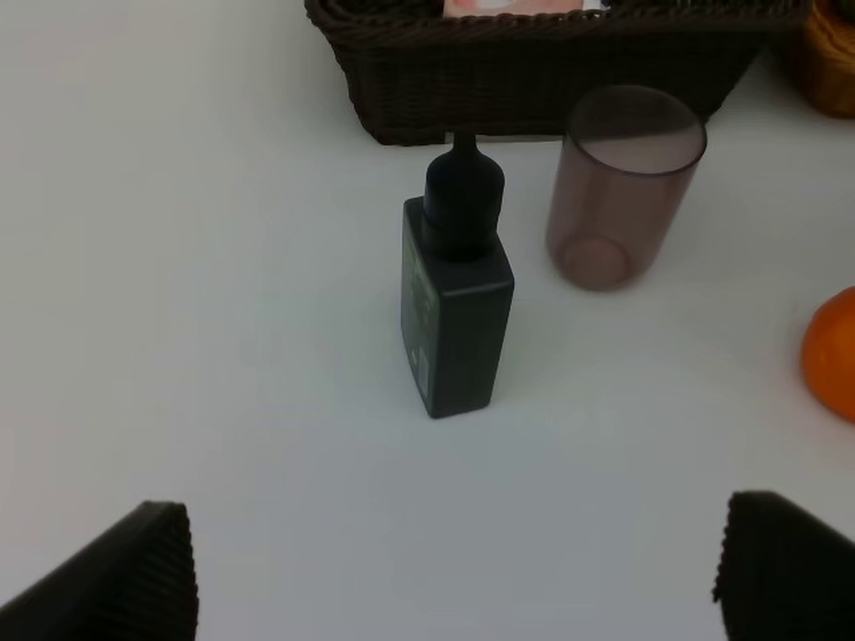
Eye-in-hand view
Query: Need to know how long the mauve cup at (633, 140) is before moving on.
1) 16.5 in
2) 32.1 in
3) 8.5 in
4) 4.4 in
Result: 4
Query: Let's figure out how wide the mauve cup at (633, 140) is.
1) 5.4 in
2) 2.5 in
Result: 2
